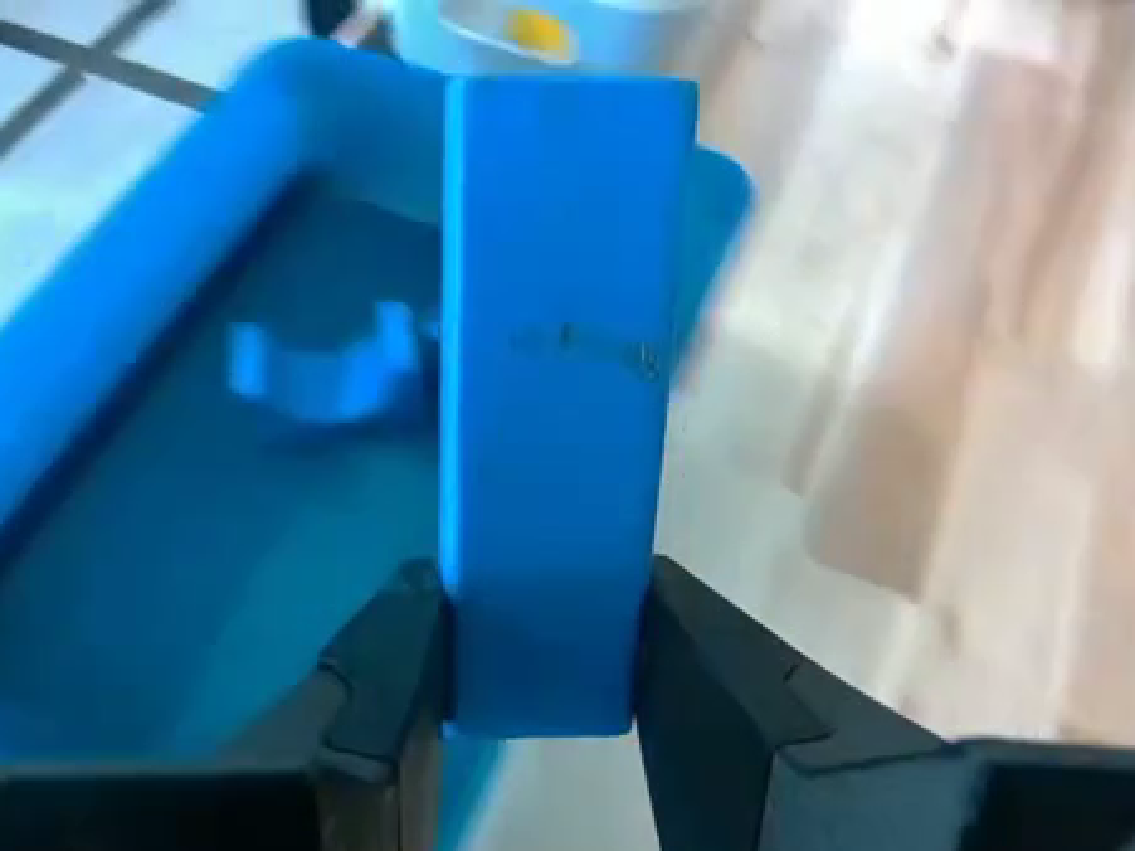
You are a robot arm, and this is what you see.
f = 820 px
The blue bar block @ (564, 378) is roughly 0.024 metres across.
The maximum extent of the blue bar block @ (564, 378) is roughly 0.070 metres.
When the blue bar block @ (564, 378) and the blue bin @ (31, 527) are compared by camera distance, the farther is the blue bin.
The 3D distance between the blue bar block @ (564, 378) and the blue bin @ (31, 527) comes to 0.243 metres.
